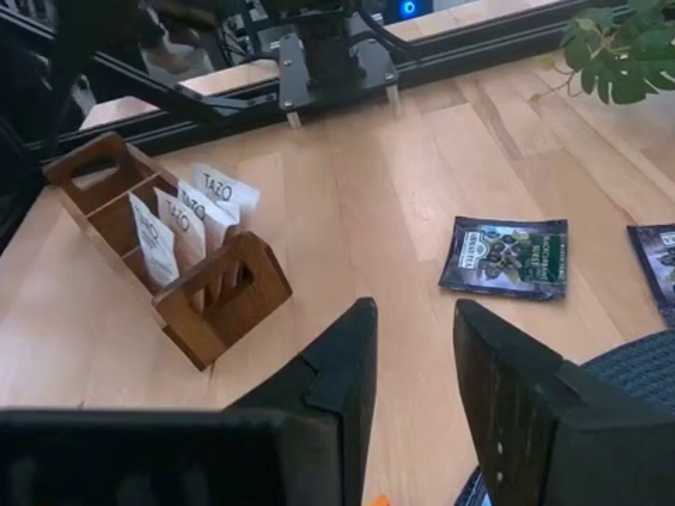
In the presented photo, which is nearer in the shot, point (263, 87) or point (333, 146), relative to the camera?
point (333, 146)

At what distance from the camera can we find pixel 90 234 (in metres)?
0.362

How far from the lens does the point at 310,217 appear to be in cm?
37.9

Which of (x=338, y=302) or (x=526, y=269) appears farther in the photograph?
(x=338, y=302)

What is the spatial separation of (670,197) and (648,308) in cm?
10.0

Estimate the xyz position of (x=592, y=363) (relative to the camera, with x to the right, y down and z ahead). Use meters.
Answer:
(0.135, 0.058, 0.232)

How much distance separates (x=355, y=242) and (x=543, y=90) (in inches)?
9.68

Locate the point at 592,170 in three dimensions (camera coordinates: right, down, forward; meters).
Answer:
(0.193, -0.062, 0.331)

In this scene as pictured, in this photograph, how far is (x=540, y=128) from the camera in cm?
38.2

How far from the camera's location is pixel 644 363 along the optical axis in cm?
22.4

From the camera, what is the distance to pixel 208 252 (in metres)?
0.282

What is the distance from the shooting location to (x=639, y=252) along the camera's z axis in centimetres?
26.9

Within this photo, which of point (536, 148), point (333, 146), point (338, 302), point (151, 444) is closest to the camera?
point (151, 444)

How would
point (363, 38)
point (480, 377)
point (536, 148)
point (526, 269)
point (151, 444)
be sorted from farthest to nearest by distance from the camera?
point (363, 38)
point (536, 148)
point (526, 269)
point (480, 377)
point (151, 444)

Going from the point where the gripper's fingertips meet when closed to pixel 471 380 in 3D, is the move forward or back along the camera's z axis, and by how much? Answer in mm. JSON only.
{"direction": "back", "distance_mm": 18}

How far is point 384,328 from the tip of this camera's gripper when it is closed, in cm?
17.9

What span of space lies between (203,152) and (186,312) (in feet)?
0.897

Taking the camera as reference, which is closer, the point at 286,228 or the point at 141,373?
the point at 141,373

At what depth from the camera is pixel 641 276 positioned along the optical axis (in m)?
0.259

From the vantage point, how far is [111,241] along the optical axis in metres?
0.380

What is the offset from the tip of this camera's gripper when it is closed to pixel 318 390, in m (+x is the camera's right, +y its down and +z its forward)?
(-0.022, 0.002, -0.044)

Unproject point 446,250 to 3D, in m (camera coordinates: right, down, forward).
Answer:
(0.077, -0.002, 0.315)

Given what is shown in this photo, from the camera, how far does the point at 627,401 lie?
6.0 cm

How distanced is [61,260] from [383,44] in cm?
39.1

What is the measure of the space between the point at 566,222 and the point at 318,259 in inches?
6.91

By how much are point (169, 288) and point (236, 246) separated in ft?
0.144

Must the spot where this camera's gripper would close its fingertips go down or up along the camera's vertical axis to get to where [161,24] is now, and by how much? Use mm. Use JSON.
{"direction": "up", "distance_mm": 147}
